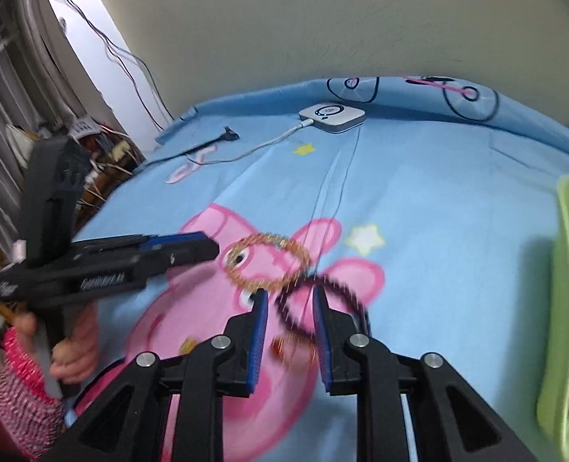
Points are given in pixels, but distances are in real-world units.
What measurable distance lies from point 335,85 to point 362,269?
26.3 cm

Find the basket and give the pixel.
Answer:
(568,281)

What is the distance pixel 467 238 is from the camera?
137 millimetres

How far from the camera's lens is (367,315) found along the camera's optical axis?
0.13 meters

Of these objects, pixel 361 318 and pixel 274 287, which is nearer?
pixel 361 318

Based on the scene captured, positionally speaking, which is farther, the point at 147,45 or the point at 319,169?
the point at 147,45

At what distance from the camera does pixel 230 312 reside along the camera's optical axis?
170 millimetres

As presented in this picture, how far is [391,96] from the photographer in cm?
24.6

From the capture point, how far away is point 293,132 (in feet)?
1.03

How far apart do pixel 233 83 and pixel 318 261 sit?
16.37 inches

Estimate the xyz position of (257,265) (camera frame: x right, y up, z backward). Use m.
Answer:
(-0.021, -0.027, -0.190)

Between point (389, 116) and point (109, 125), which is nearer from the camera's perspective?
point (389, 116)

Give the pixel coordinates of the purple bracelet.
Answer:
(285, 315)

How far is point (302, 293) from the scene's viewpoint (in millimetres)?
160

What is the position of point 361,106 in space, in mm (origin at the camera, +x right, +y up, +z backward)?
(101, 167, -288)

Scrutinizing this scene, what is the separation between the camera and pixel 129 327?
19.5cm

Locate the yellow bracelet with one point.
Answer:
(267, 261)

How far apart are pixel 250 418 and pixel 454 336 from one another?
126 millimetres

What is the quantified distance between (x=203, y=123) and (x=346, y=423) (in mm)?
561

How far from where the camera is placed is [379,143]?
23.7 centimetres
